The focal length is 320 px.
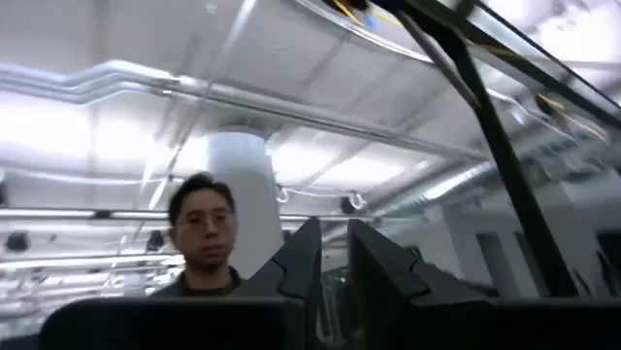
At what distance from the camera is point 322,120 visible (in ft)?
9.694

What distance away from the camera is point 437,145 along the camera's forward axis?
3.709 metres

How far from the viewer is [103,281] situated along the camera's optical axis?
153.92 inches

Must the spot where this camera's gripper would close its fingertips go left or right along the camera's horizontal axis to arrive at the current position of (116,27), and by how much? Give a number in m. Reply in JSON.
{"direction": "left", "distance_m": 1.157}

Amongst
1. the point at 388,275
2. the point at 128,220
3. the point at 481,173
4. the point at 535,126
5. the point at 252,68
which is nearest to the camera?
the point at 388,275

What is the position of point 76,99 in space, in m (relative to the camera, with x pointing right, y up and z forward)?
(-1.548, 0.516, 2.084)

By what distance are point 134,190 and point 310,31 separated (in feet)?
7.945

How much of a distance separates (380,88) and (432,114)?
764 millimetres

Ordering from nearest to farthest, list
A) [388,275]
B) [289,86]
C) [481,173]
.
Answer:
[388,275]
[289,86]
[481,173]

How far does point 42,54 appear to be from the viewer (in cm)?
191.3

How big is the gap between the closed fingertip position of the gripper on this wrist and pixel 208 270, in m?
0.686

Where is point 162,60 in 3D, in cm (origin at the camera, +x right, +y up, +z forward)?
(-98.5, 78.0, 211.1)

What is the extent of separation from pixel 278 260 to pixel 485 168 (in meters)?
4.602

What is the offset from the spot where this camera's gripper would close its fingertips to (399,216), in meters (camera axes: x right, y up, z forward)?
(1.351, -0.569, 4.728)

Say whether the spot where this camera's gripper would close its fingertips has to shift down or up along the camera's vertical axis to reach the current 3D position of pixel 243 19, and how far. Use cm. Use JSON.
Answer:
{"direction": "up", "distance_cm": 101.5}

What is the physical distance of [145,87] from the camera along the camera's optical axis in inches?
85.41

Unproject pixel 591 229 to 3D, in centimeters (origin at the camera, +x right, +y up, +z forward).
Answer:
(324.7, -60.1, 362.7)

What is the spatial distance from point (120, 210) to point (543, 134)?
15.273 ft

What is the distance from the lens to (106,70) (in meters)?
2.067

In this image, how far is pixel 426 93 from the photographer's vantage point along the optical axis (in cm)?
295.6

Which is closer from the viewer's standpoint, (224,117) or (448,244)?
(224,117)

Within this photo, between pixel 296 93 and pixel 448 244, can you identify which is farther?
pixel 448 244

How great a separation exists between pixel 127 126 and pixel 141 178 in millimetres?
768

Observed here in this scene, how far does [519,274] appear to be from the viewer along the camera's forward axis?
3.882 metres

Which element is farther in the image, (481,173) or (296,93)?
(481,173)

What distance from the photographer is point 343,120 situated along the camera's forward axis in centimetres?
305.2

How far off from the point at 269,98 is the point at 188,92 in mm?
626
